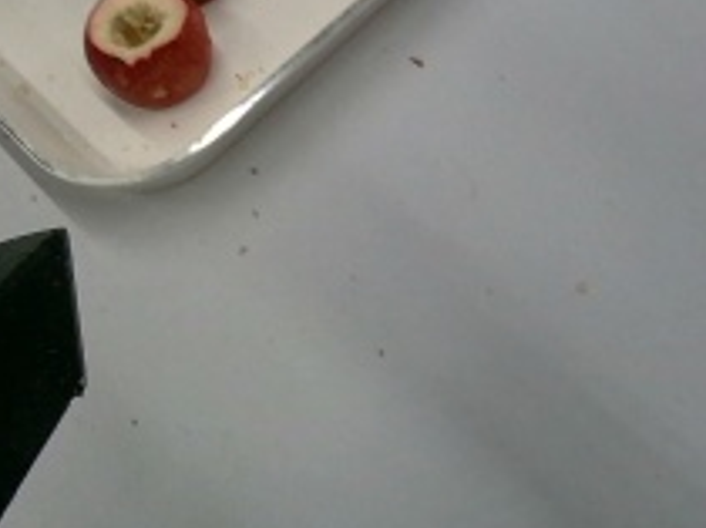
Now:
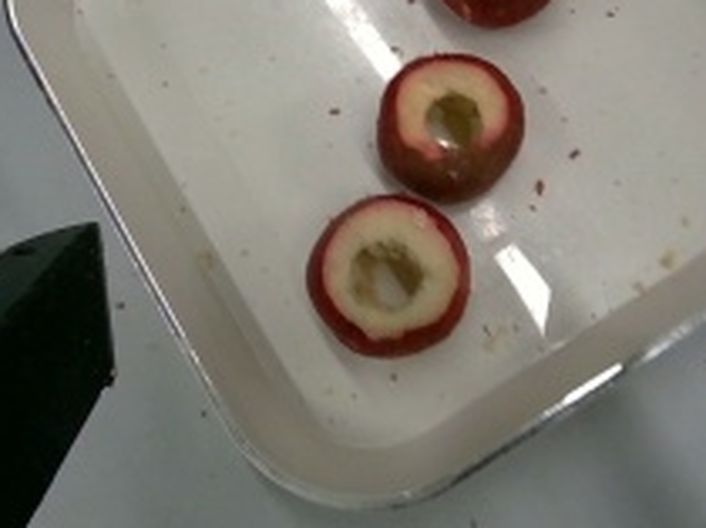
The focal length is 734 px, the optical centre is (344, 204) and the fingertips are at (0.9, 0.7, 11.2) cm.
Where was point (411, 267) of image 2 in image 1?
[153, 15]
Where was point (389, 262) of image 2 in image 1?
[140, 22]
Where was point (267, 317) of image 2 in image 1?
[71, 113]
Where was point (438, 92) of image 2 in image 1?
out of view
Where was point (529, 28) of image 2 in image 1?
out of view
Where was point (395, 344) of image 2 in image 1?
[156, 80]
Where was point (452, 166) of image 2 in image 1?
out of view
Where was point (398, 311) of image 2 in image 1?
[146, 41]
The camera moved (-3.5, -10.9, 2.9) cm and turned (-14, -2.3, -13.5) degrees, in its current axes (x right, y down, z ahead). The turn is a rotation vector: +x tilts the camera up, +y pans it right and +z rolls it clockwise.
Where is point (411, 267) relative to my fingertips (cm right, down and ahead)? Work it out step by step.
Match in image 1: (153, 15)
Lens distortion: small
With the camera's turn undone = (153, 15) rotated by (14, 2.3, 13.5) degrees = (242, -231)
Disparity in y = -231 − 267 = -498 px
Pixels from centre = -231 − 204 = -435 px
Depth = (focal length × move down − pixels from centre × move ahead) / disparity = (734 × (-10.9) − (-435) × 2.9) / (-498) = (-8000.6 − (-1261.5)) / (-498) = -6739.1 / (-498) = 13.5 cm
Right of the camera = (x − centre x) × depth / focal length = (411 − 344) × 13.5 / 734 = 1.2 cm
Down from the camera = (y − centre y) × depth / focal length = (267 − 204) × 13.5 / 734 = 1.2 cm
From the fingertips = (right, down, depth) − fingertips = (1.2, 1.2, 13.5) − (0.9, 0.7, 11.2) = (0.3, 0.5, 2.3) cm
Between the fingers? no
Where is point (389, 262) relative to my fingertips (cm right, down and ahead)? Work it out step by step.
Match in image 1: (140, 22)
Lens distortion: small
With the camera's turn undone = (140, 22) rotated by (14, 2.3, 13.5) degrees = (226, -226)
Disparity in y = -226 − 262 = -488 px
Pixels from centre = -226 − 204 = -430 px
Depth = (focal length × move down − pixels from centre × move ahead) / disparity = (734 × (-10.9) − (-430) × 2.9) / (-488) = (-8000.6 − (-1247)) / (-488) = -6753.6 / (-488) = 13.8 cm
Right of the camera = (x − centre x) × depth / focal length = (389 − 344) × 13.8 / 734 = 0.8 cm
Down from the camera = (y − centre y) × depth / focal length = (262 − 204) × 13.8 / 734 = 1.1 cm
From the fingertips = (right, down, depth) − fingertips = (0.8, 1.1, 13.8) − (0.9, 0.7, 11.2) = (-0.1, 0.4, 2.6) cm
Between the fingers? no
